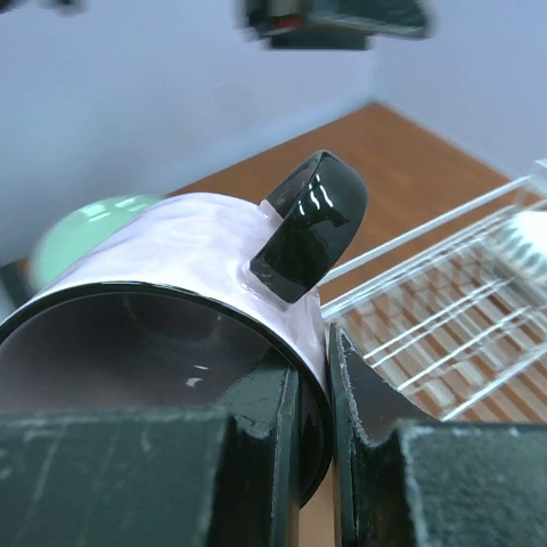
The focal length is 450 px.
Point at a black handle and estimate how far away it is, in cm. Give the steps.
Position in the image: (319, 199)
Endpoints: (260, 278), (352, 169)
Apparent span = sqrt((352 - 260)^2 + (278 - 169)^2) = 143 px
True span: about 3.3 cm
Depth = focal length * true span / apparent span = 450 * 3.3 / 143 = 10.4 cm
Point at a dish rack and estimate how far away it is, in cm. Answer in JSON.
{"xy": [472, 341], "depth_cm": 54.0}
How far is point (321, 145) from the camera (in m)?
0.80
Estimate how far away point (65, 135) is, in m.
0.57
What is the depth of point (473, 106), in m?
0.76
